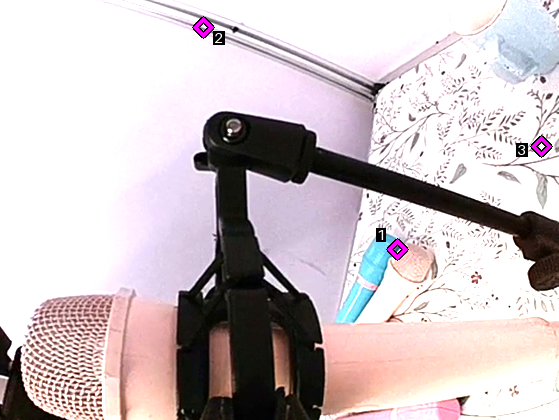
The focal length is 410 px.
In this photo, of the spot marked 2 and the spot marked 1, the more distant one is the spot marked 2.
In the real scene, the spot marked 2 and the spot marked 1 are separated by 490 mm, point to point.
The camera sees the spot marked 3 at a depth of 348 mm.
